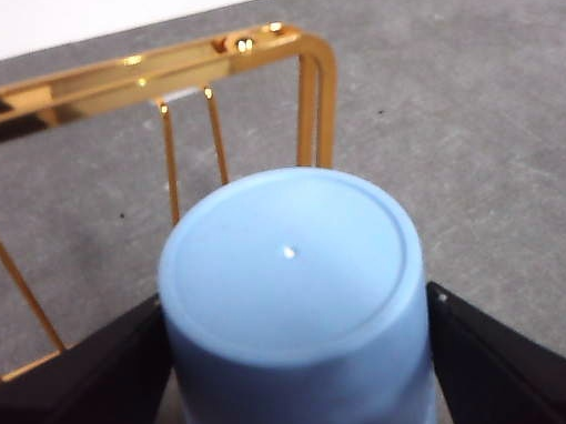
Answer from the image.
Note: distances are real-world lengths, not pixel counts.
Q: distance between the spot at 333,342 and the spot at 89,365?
~4.3 centimeters
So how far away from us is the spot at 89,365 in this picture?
I'd estimate 9.1 centimeters.
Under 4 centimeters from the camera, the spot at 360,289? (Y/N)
N
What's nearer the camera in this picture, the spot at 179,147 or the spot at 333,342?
The spot at 333,342, I think.
